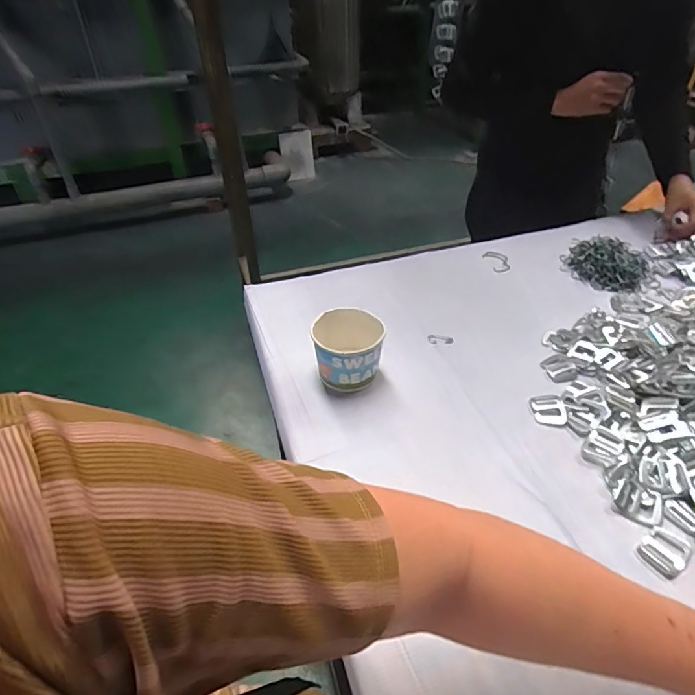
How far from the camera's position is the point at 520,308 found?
0.755m

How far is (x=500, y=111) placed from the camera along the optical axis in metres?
1.083

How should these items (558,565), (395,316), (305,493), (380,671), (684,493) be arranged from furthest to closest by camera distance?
(395,316) → (684,493) → (380,671) → (558,565) → (305,493)

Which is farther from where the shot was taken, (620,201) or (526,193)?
(620,201)

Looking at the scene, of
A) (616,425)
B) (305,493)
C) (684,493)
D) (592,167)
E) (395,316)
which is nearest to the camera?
(305,493)

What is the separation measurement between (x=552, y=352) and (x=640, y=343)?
0.359 ft

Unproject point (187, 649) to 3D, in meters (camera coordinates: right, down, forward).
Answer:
(-0.058, 0.109, 0.169)

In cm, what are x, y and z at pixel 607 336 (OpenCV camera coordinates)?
(36.0, -1.5, 65.2)

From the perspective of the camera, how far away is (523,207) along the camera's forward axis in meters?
1.246

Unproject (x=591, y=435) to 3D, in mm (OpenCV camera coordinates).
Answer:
(282, 102, 543)

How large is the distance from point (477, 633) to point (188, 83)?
2660 millimetres

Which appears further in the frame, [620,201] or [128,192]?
[128,192]

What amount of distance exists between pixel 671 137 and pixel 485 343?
3.004 feet

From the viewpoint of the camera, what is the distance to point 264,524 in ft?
0.608

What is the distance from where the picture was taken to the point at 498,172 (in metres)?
1.200

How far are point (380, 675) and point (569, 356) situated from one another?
46.3 centimetres

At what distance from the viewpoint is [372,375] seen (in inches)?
24.20

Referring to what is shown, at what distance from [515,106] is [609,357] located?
2.382 ft

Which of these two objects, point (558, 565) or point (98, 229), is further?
point (98, 229)

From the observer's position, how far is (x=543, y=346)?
26.47 inches

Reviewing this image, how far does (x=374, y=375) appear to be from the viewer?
62.0 cm

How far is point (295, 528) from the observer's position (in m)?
0.194
